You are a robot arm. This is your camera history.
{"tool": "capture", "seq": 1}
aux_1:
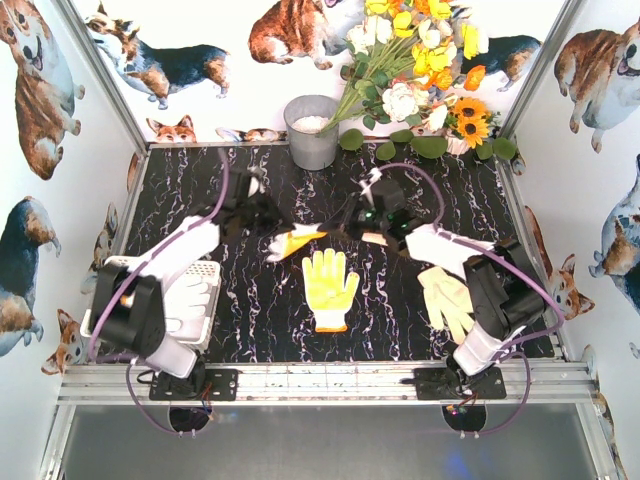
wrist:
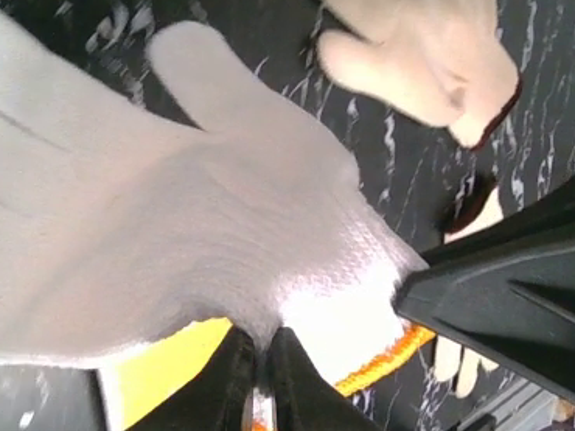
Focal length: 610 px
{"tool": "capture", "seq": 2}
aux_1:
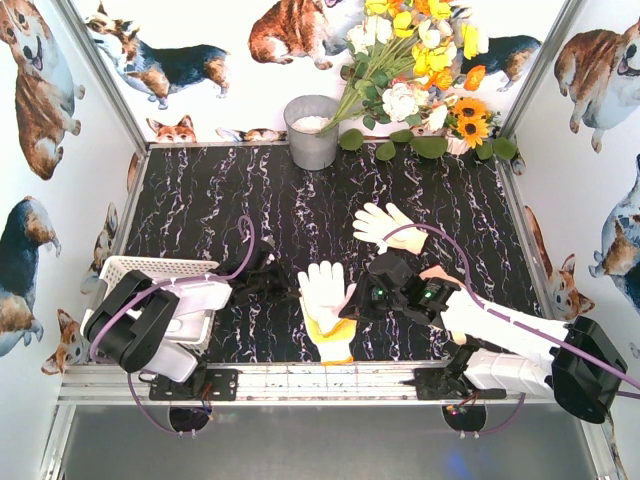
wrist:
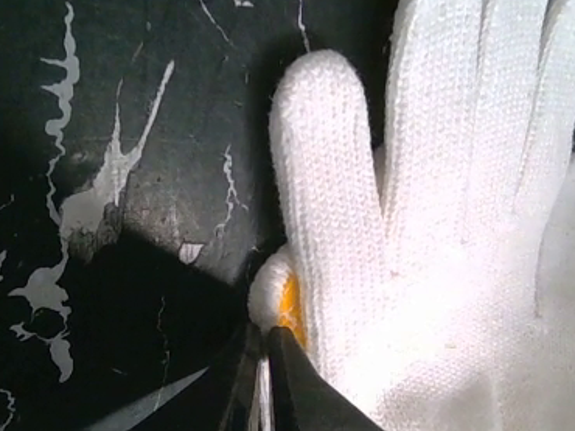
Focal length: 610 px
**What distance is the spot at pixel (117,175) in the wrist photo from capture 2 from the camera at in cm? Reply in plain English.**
Around 10.9 cm.

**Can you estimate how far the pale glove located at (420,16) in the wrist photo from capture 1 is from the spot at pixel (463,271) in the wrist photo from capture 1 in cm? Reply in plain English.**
Close to 23.6 cm.

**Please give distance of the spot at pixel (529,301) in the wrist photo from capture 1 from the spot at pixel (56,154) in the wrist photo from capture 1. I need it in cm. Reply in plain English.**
About 17.2 cm.

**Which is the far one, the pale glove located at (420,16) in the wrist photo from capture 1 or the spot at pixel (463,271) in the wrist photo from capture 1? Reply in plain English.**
The more distant is the pale glove located at (420,16) in the wrist photo from capture 1.

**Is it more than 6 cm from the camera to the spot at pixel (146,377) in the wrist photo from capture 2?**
yes

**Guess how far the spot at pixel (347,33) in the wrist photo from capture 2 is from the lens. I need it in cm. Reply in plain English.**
Estimated at 13.4 cm.

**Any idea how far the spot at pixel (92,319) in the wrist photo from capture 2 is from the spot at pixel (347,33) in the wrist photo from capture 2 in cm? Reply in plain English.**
Approximately 8.0 cm.

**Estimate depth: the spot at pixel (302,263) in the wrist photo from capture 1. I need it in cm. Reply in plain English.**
Close to 17.7 cm.

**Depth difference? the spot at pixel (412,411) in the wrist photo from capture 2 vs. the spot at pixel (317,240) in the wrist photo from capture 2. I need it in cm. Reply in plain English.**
Close to 4.9 cm.

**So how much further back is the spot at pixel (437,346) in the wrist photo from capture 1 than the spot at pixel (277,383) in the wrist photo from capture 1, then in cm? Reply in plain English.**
My estimate is 40.8 cm.

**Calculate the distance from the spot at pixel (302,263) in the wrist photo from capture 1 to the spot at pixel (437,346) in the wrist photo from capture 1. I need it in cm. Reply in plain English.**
I get 37.0 cm.

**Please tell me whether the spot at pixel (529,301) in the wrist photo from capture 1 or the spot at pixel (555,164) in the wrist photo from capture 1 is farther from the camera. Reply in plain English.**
Looks like the spot at pixel (555,164) in the wrist photo from capture 1.

